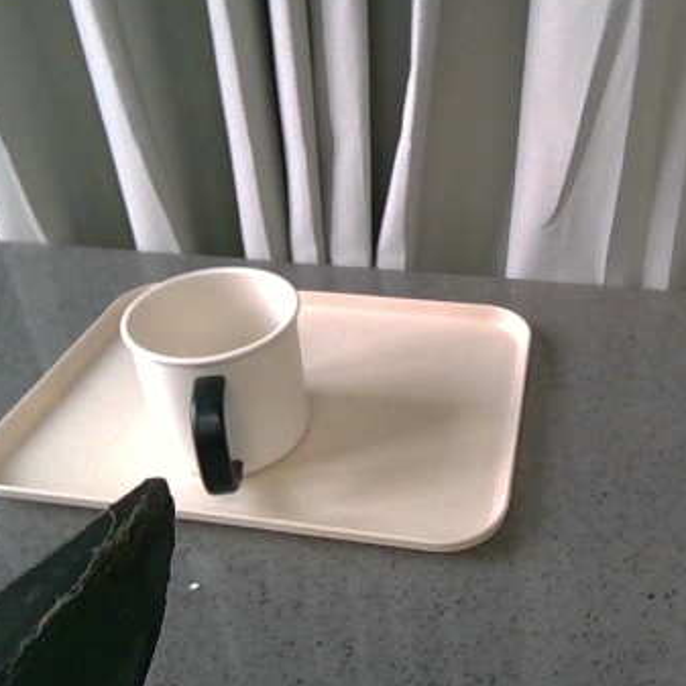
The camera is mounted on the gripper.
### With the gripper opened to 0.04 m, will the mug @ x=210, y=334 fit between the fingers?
No.

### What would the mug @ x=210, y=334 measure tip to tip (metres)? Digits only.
0.123

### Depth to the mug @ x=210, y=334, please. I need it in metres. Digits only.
0.491

